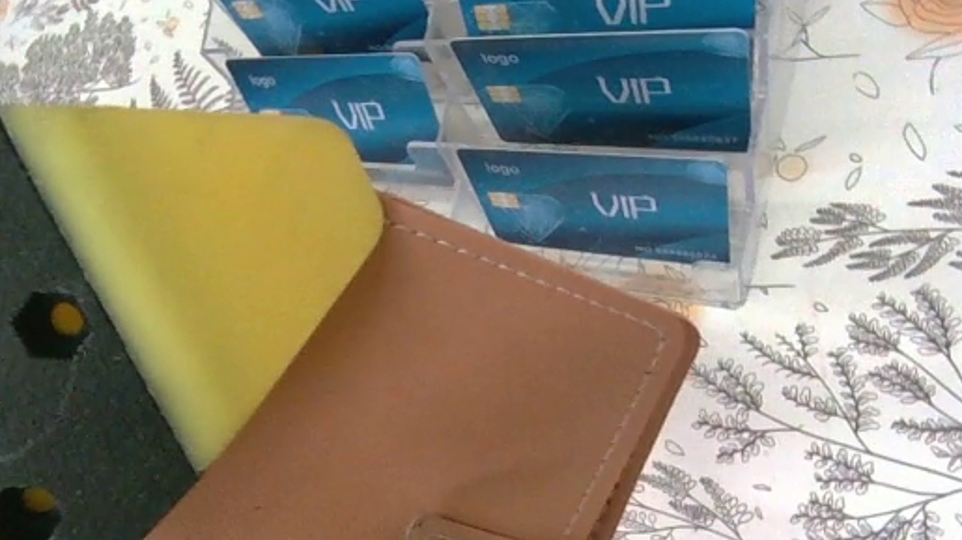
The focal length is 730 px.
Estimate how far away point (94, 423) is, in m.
0.064
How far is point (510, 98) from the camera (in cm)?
23.9
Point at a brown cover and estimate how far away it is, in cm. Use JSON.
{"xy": [477, 398], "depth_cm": 9.2}
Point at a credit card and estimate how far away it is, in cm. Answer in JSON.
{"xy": [630, 90], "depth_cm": 21.6}
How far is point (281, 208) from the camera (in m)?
0.076
